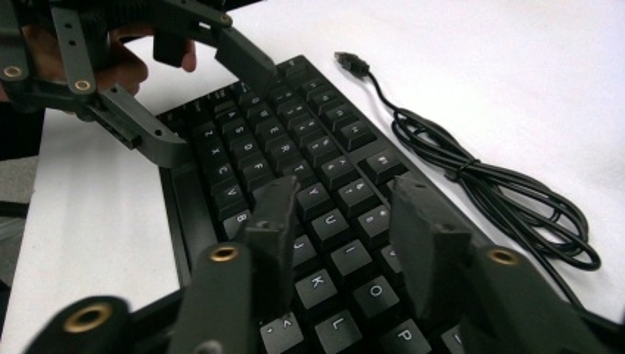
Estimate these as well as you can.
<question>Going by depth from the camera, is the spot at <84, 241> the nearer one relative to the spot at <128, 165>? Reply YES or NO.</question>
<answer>YES</answer>
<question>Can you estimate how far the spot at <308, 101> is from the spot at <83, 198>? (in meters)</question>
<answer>roughly 0.164 metres</answer>
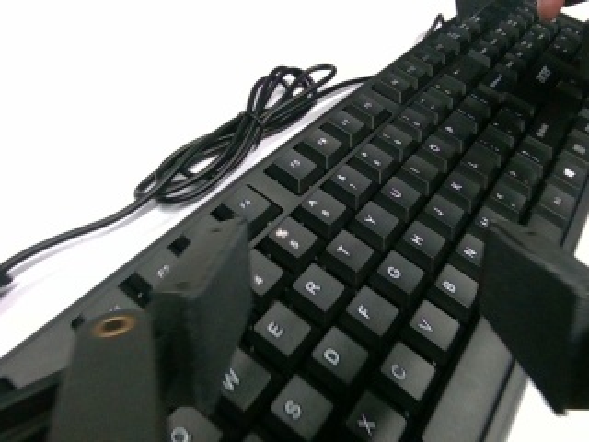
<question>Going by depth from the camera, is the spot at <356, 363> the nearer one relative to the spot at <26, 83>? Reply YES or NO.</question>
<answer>YES</answer>
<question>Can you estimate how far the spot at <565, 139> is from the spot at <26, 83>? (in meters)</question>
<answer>roughly 0.288 metres</answer>
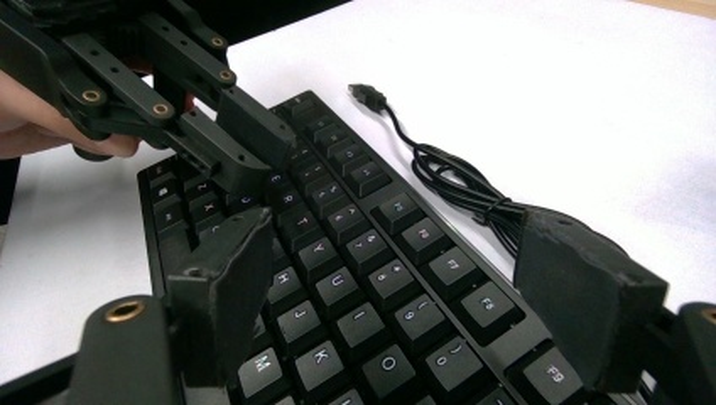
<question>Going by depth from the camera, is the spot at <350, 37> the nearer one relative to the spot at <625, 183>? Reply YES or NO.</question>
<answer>NO</answer>
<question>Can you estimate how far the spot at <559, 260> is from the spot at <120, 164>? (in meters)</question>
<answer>roughly 0.294 metres</answer>
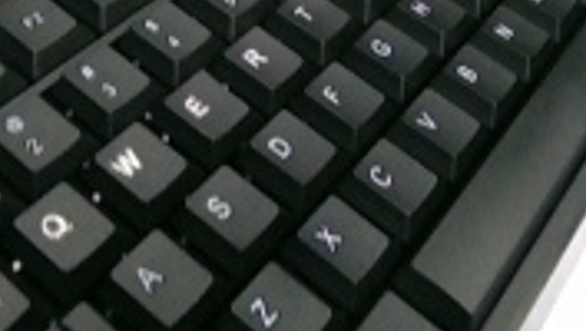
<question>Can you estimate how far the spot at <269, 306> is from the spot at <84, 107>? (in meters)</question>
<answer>roughly 0.055 metres</answer>
